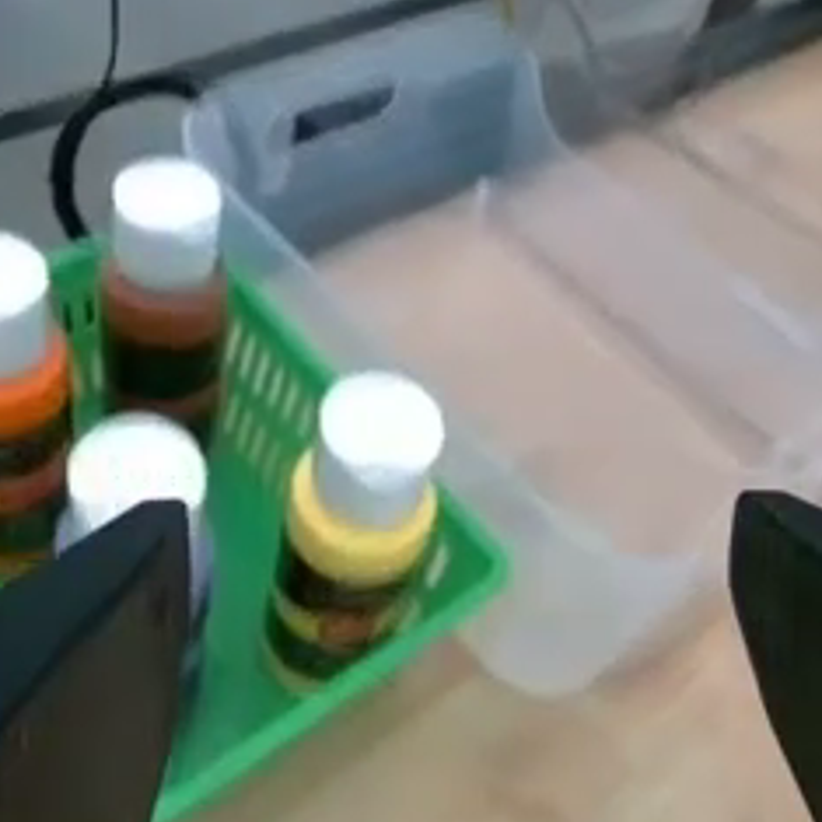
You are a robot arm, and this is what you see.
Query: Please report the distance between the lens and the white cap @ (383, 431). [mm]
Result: The camera is 242 mm from the white cap @ (383, 431).
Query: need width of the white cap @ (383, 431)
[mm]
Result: 26 mm wide.
